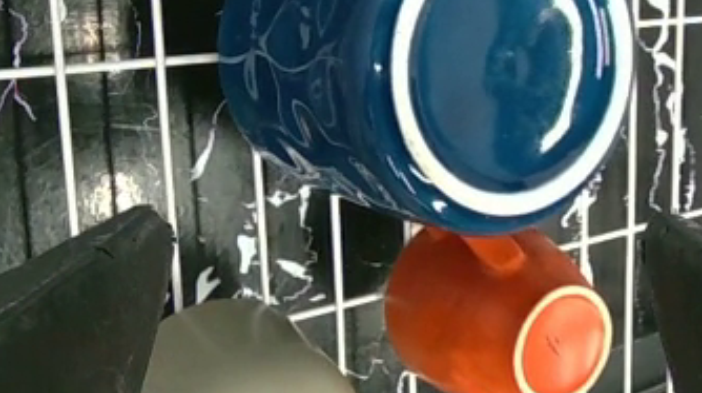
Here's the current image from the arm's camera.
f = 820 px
**Question:** If you crop this photo a little at a time from the top edge, which of the orange cup near (492, 324) or the dark blue mug near (440, 55) gets cut off first?
**Answer:** the dark blue mug

**Question:** If this photo were rotated 180 degrees, would the orange cup near (492, 324) end up left of centre?
**Answer:** yes

**Question:** Calling sorted(objects, key=lambda o: o.y) on pixel coordinates with y pointing down, which is last, the orange cup near (492, 324) or the dark blue mug near (440, 55)?
**Answer:** the orange cup

